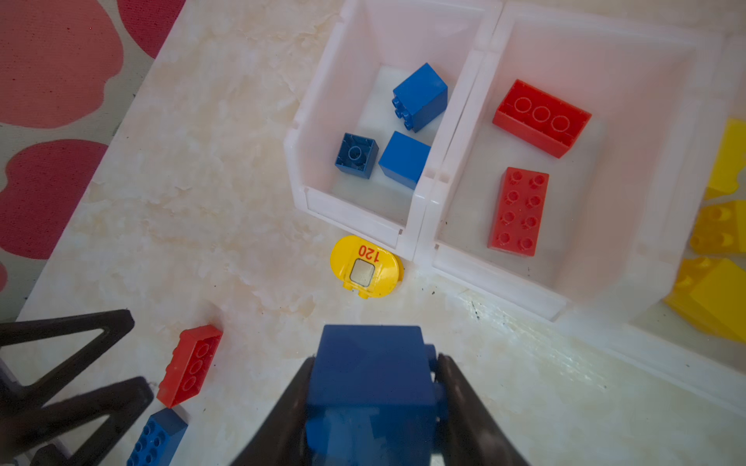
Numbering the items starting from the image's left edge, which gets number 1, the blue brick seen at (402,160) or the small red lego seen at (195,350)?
the small red lego

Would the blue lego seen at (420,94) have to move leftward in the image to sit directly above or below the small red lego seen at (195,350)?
yes

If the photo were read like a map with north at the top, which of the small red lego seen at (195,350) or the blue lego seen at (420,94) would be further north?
the blue lego

